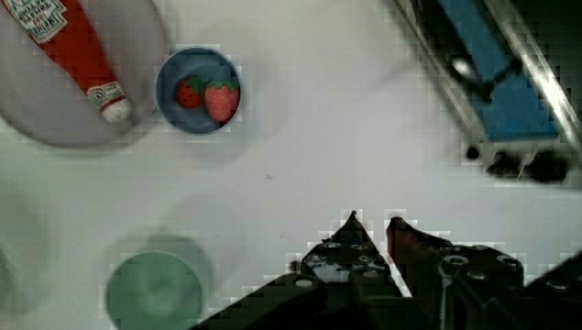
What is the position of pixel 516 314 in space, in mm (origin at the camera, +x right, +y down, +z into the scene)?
(45, 32, 88)

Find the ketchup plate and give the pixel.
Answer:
(41, 117)

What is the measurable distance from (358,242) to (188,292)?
46.9cm

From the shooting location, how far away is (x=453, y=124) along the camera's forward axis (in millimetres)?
575

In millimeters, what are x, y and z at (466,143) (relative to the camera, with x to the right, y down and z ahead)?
(228, -23, 574)

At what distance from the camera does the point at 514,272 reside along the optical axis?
0.116 meters

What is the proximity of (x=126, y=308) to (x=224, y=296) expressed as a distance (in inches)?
4.95

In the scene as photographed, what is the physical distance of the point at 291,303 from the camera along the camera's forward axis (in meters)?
0.097

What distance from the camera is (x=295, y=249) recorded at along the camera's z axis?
22.42 inches

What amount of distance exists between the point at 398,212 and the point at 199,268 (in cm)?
27.6

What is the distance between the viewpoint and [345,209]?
1.866 ft

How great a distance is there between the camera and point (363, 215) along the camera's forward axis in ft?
1.867

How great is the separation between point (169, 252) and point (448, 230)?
1.226 feet

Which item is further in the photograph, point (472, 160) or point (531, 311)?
point (472, 160)

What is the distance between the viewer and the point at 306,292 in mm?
103

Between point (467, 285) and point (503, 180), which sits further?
point (503, 180)

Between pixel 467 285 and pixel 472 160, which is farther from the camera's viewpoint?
pixel 472 160

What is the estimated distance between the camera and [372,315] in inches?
3.22
